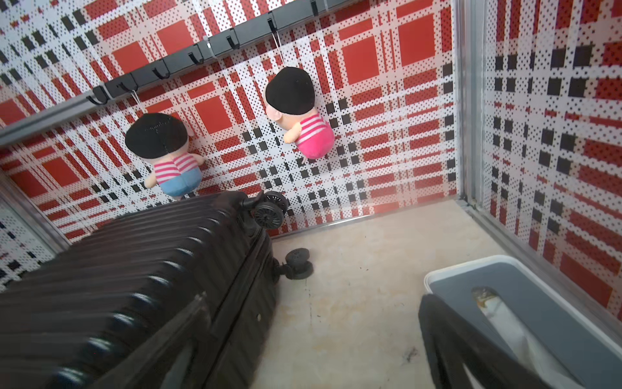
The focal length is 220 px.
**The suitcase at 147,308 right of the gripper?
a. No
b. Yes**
a. No

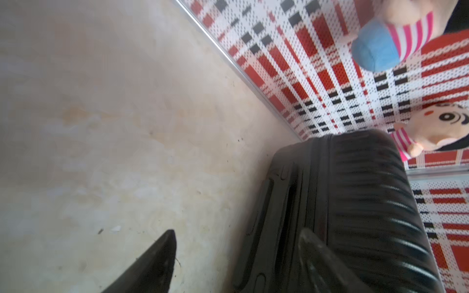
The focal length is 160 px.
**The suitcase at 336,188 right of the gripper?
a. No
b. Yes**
b. Yes

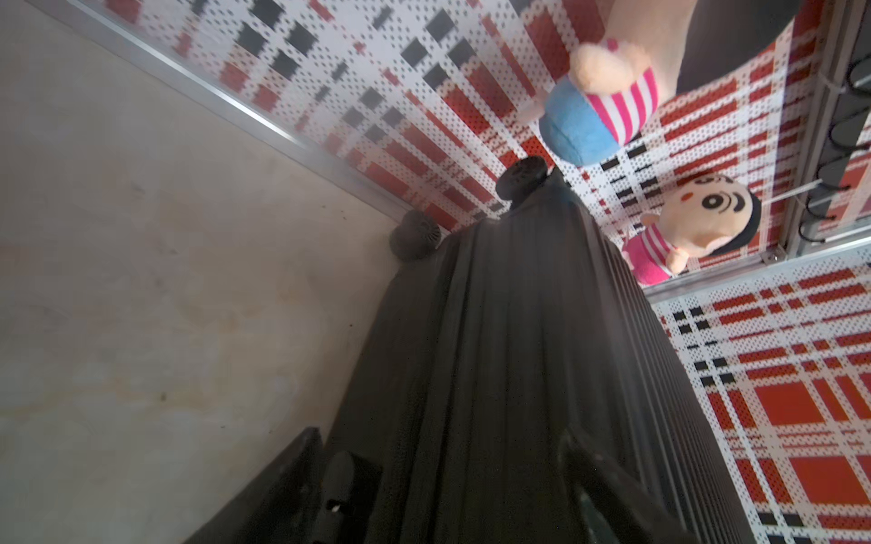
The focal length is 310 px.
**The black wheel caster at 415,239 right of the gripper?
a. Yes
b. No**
b. No

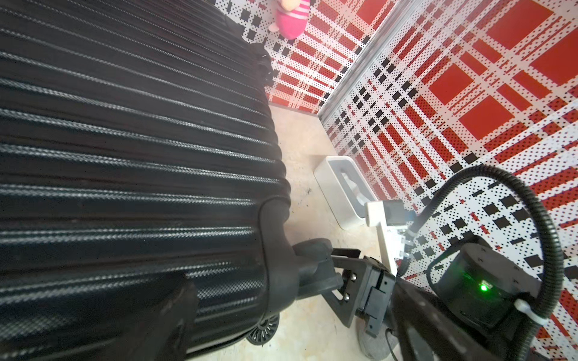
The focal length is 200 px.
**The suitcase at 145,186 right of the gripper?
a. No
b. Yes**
a. No

